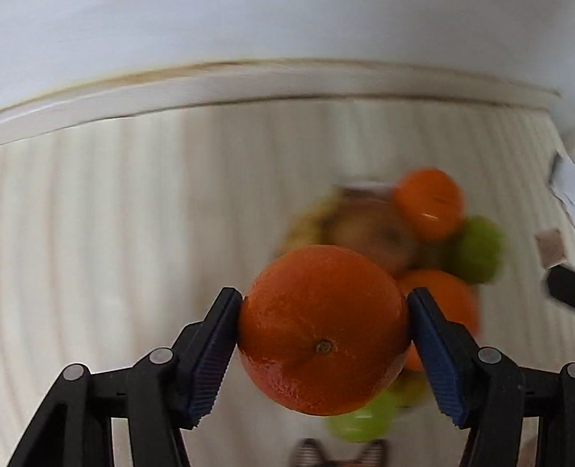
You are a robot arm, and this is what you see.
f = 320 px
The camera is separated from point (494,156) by 35.6cm.
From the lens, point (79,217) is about 25.3cm away.
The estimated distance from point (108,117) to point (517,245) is 49.5cm.
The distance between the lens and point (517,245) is 32.7cm.
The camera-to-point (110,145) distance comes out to 27.4cm.
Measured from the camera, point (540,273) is 32.4cm away.
